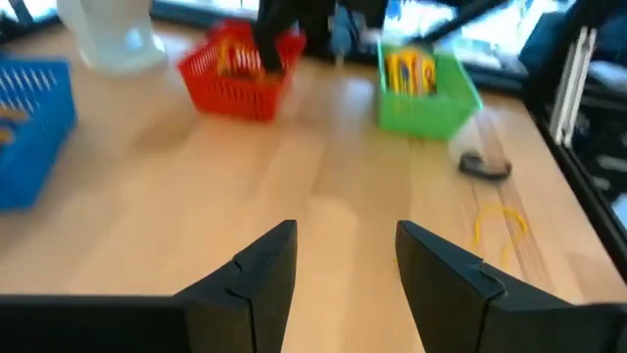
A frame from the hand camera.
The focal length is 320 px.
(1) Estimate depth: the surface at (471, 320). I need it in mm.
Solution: Roughly 63 millimetres
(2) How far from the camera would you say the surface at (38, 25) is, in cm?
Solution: Roughly 44 centimetres
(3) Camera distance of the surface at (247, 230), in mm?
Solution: Roughly 258 millimetres
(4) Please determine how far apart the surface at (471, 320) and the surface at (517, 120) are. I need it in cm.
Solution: Roughly 48 centimetres
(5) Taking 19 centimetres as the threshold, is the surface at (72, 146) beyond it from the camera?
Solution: Yes
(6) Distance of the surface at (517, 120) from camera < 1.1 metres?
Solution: Yes
